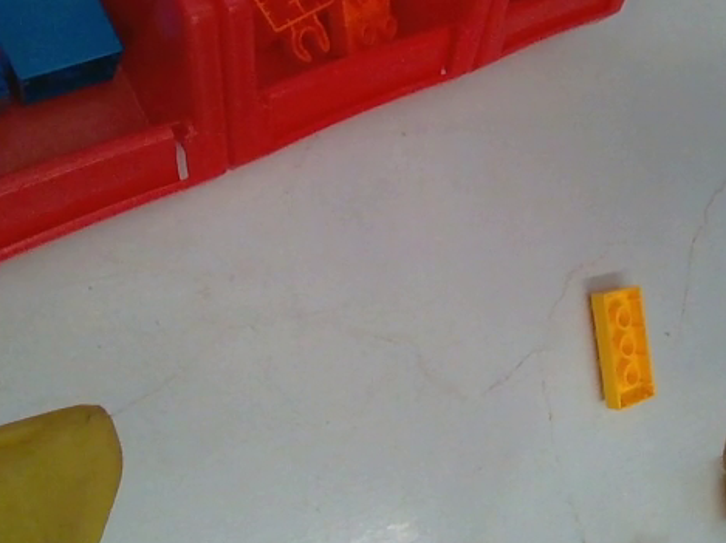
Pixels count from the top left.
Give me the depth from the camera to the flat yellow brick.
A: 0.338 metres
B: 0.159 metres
A

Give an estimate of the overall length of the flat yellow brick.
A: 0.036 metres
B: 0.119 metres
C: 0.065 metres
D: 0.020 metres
C

